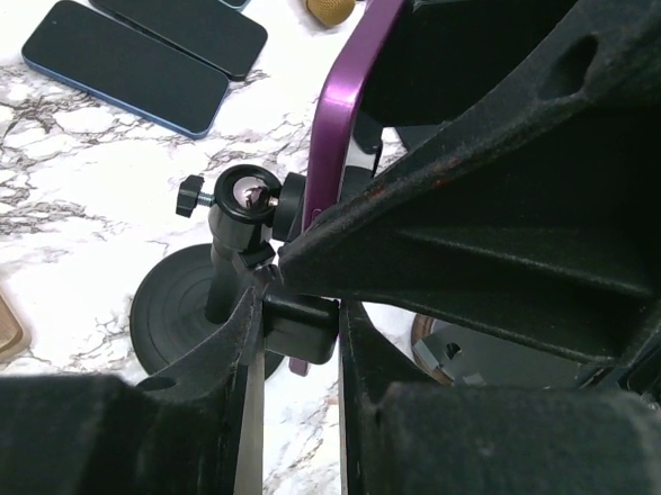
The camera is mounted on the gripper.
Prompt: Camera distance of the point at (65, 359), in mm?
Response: 280 millimetres

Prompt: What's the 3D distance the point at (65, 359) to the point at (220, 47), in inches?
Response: 11.2 inches

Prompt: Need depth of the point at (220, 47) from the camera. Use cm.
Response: 39.3 centimetres

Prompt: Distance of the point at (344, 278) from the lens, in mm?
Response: 108 millimetres

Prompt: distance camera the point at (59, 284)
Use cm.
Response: 29.3 centimetres

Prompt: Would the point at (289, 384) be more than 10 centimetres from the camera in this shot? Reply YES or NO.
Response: YES

